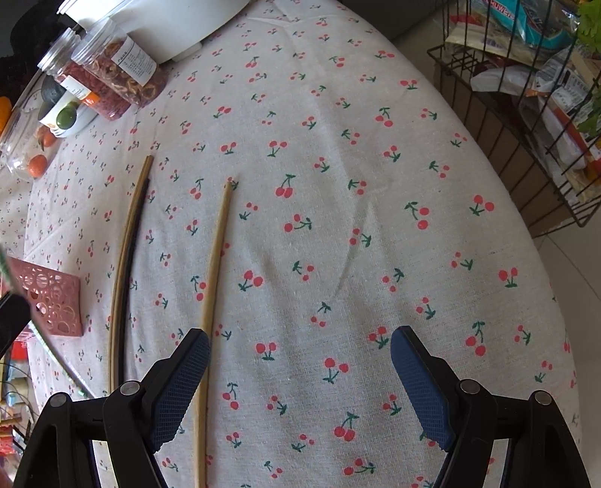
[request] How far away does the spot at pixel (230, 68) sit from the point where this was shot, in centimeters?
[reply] 23.5
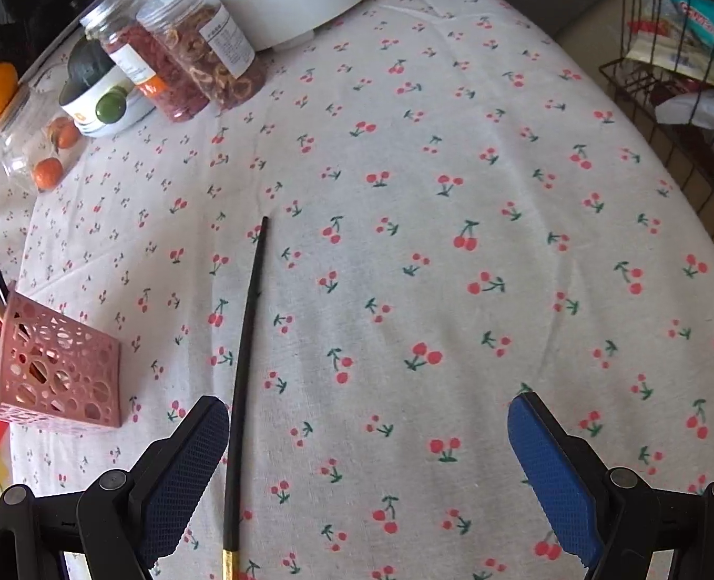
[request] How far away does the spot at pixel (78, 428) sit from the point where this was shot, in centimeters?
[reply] 21.3
